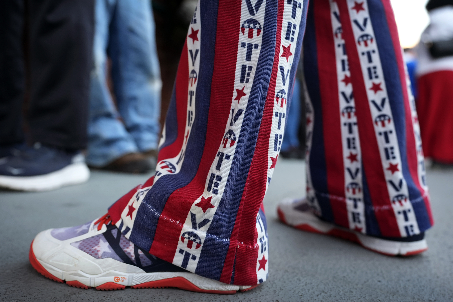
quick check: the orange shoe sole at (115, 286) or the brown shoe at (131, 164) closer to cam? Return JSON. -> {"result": "orange shoe sole"}
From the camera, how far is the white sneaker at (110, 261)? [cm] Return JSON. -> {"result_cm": 43.7}
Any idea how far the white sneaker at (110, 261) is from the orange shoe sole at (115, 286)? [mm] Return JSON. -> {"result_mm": 28}
